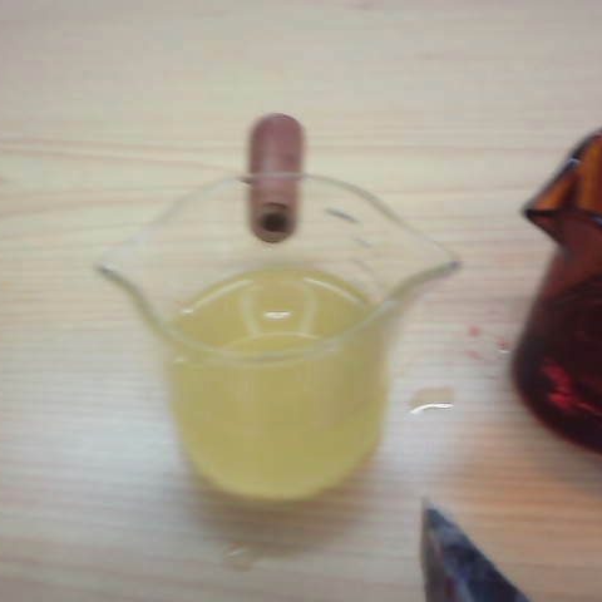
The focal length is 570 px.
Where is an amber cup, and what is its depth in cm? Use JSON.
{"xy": [588, 289], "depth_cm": 12.6}
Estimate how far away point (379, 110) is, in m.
0.276
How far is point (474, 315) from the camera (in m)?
0.179
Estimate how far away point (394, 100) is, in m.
0.281
